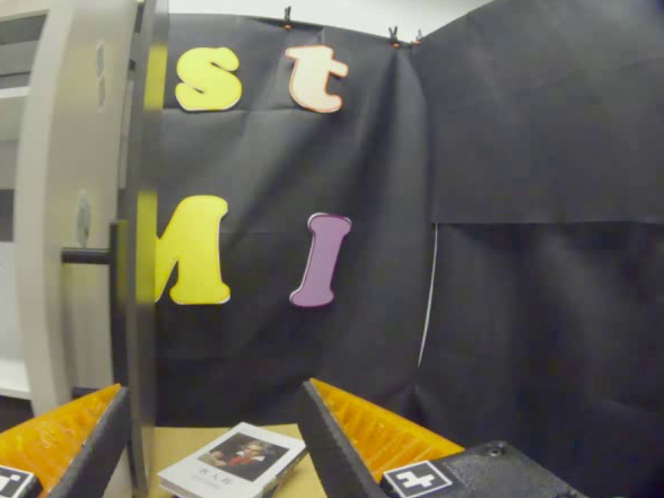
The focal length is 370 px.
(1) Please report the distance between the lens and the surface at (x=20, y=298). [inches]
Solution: 4.6 inches
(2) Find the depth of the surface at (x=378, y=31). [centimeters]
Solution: 100.2 centimeters
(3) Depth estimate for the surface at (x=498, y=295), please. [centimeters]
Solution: 87.7 centimeters
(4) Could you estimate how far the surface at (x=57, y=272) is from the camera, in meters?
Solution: 0.139 meters
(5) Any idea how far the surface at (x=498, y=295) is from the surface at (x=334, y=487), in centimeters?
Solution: 90.0 centimeters
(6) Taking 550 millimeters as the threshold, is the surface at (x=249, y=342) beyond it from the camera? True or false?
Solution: True
